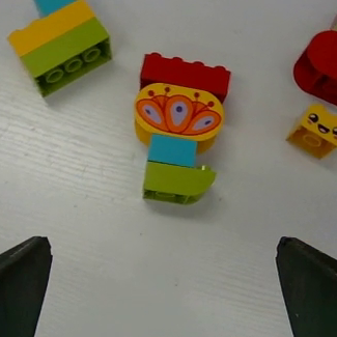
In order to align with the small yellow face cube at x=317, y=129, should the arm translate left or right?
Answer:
Confirmed: right.
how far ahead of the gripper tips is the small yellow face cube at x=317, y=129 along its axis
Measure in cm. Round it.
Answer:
Something like 13 centimetres.
